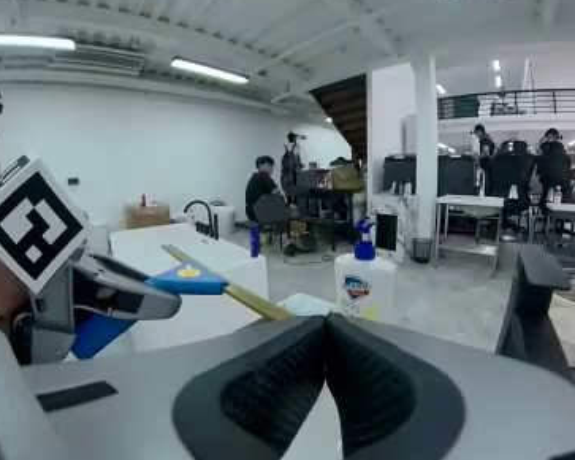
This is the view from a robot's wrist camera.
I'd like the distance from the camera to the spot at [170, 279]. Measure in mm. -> 258
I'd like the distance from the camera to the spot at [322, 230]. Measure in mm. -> 4360
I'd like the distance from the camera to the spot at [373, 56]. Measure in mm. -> 2899
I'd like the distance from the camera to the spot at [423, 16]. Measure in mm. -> 1911
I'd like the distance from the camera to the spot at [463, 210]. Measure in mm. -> 2402
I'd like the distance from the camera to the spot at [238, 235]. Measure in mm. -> 4780
